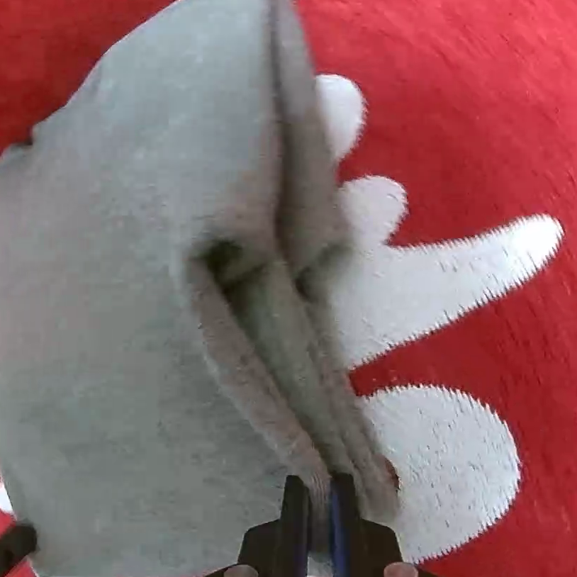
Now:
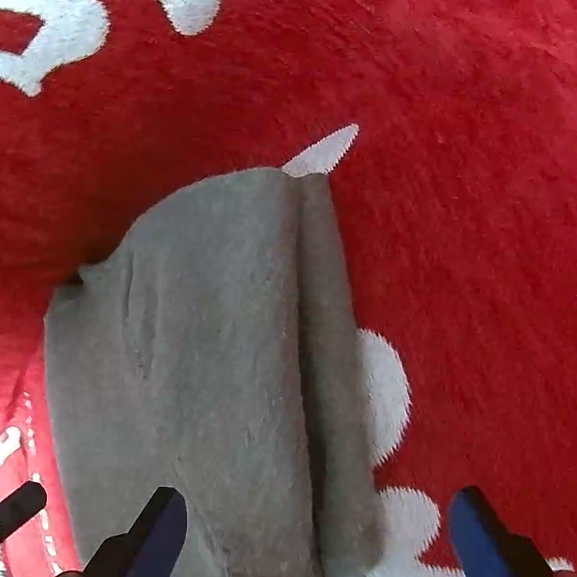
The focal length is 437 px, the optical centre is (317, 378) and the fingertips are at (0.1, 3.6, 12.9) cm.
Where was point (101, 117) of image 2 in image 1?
out of view
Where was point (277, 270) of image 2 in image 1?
[256, 14]
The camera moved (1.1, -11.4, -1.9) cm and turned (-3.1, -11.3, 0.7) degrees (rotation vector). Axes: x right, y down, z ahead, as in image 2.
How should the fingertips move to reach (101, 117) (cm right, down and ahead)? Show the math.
Same point in image 1: out of view, so can't triangulate
Depth by eye ≈ 17.3 cm
Right of the camera ≈ -11.0 cm
Down from the camera ≈ -13.3 cm
Offset = (right, down, depth) − fingertips = (-11.0, -13.3, 17.3) − (0.1, 3.6, 12.9) = (-11.1, -16.9, 4.4) cm
Between the fingers? no
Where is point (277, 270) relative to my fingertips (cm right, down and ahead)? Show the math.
Same point in image 1: (256, 14)
Lens distortion: too large to triangulate
Depth by eye ≈ 14.2 cm
Right of the camera = (x − centre x) × depth / focal length = (277 − 317) × 14.2 / 437 = -1.3 cm
Down from the camera = (y − centre y) × depth / focal length = (270 − 378) × 14.2 / 437 = -3.5 cm
Offset = (right, down, depth) − fingertips = (-1.3, -3.5, 14.2) − (0.1, 3.6, 12.9) = (-1.4, -7.1, 1.3) cm
Between the fingers? no
